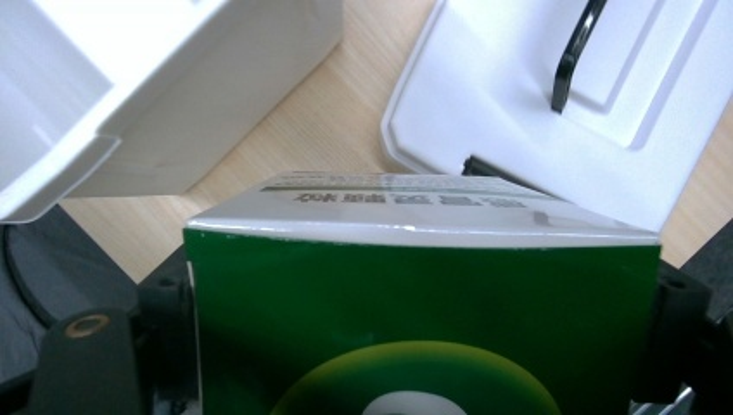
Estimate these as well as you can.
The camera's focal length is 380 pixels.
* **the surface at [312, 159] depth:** 24 centimetres
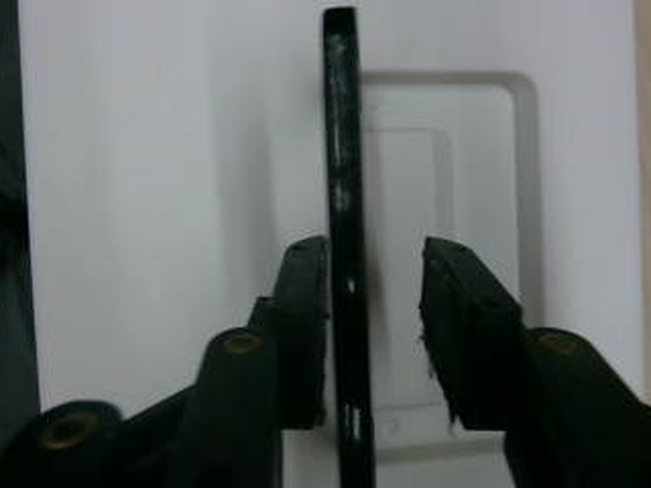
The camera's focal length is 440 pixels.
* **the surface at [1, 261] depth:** 32 centimetres
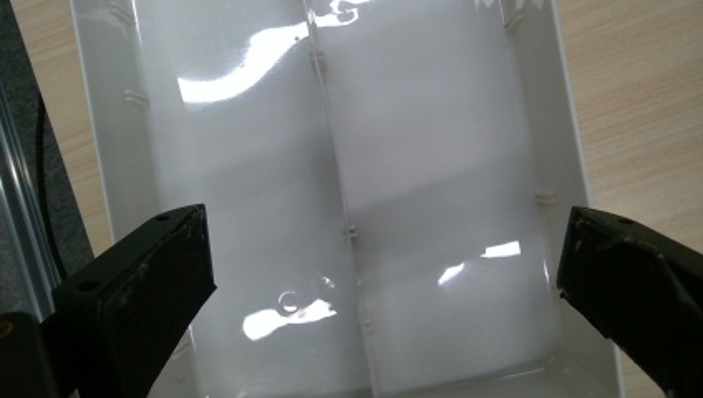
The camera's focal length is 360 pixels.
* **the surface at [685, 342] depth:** 6 centimetres
